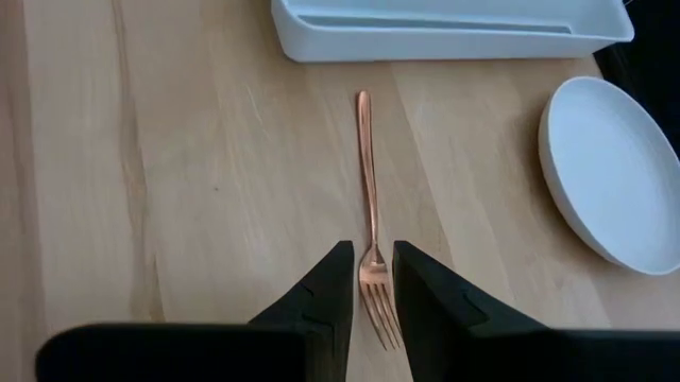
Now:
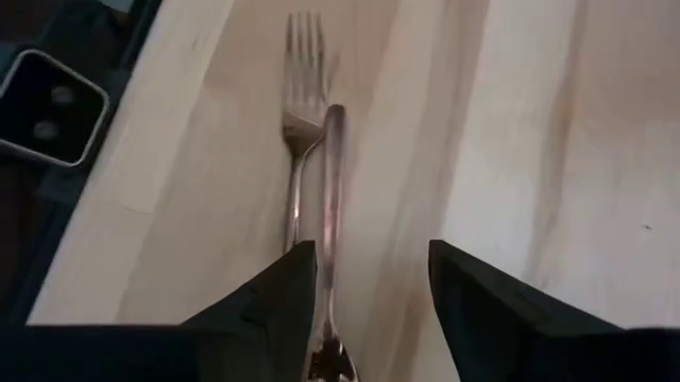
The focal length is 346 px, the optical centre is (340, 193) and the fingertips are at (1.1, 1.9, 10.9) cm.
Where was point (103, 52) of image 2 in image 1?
out of view
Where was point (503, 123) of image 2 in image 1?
[75, 143]
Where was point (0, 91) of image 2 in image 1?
out of view
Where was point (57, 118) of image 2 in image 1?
out of view
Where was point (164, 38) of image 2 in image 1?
out of view
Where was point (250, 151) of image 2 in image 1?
out of view
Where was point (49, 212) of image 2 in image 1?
out of view
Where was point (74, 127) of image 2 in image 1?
out of view
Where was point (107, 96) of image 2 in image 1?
out of view
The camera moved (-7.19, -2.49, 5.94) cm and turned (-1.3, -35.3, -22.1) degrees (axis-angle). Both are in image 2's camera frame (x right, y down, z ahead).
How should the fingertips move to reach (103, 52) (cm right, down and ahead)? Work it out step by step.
Same point in image 1: out of view, so can't triangulate
Depth ≈ 18.6 cm
Right of the camera ≈ -12.9 cm
Down from the camera ≈ -7.7 cm
Offset = (right, down, depth) - fingertips = (-12.9, -7.7, 18.6) - (1.1, 1.9, 10.9) = (-14.0, -9.6, 7.7) cm
Would closing now pinch that exact spot? no
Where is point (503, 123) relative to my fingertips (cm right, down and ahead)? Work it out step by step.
Same point in image 1: (75, 143)
Lens distortion: small
Corrected for the turn = (75, 143) rotated by (1.3, 35.3, 22.1) degrees = (353, 104)
Shift in x = 353 - 503 = -150 px
Pixels from centre = 353 - 340 = 13 px
Depth = (focal length * move right - pixels from centre * move ahead) / shift = (346 * (-7.19) - 13 * 5.94) / (-150) = (-2487.74 - 77.22) / (-150) = -2564.96 / (-150) = 17.1 cm
Right of the camera = (x - centre x) * depth / focal length = (503 - 340) * 17.1 / 346 = 8.1 cm
Down from the camera = (y - centre y) * depth / focal length = (123 - 193) * 17.1 / 346 = -3.5 cm
Offset = (right, down, depth) - fingertips = (8.1, -3.5, 17.1) - (1.1, 1.9, 10.9) = (7.0, -5.4, 6.2) cm
Would closing now pinch that exact spot? no
